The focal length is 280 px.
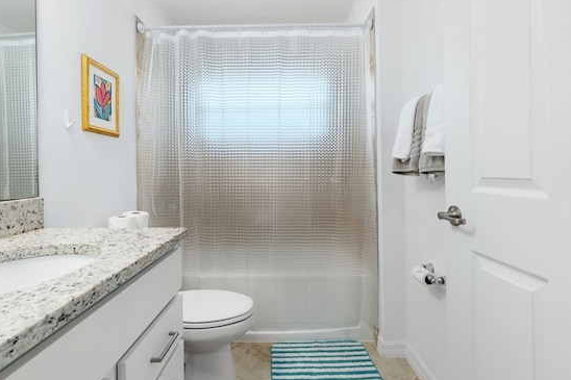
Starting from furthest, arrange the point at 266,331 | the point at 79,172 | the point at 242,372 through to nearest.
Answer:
the point at 266,331 > the point at 242,372 > the point at 79,172

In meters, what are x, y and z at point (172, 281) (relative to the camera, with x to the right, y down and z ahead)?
(-0.35, 0.28, 0.84)

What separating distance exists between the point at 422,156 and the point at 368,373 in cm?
118

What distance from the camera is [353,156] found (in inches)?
68.5

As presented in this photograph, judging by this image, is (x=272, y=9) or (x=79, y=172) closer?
(x=79, y=172)

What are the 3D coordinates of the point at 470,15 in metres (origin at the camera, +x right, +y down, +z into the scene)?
(0.55, -0.52, 0.86)

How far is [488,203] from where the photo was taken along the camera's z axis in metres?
0.83

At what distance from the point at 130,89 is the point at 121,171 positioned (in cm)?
52

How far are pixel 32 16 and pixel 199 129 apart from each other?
878mm

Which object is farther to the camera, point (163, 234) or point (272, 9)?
point (272, 9)

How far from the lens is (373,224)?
5.76ft

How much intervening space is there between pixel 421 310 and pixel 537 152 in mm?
1105

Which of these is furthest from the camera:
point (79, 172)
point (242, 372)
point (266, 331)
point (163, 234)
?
point (266, 331)

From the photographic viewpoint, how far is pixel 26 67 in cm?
95

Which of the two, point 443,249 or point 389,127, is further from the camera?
point 389,127

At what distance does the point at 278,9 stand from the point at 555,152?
79.8 inches

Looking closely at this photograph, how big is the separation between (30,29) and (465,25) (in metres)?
1.49

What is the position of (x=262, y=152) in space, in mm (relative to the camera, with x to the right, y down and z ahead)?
(-151, -233, 1716)

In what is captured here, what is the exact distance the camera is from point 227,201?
1.73 metres

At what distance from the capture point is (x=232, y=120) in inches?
67.0

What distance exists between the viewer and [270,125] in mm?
1716

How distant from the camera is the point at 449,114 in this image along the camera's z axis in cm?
98

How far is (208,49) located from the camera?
1.69m
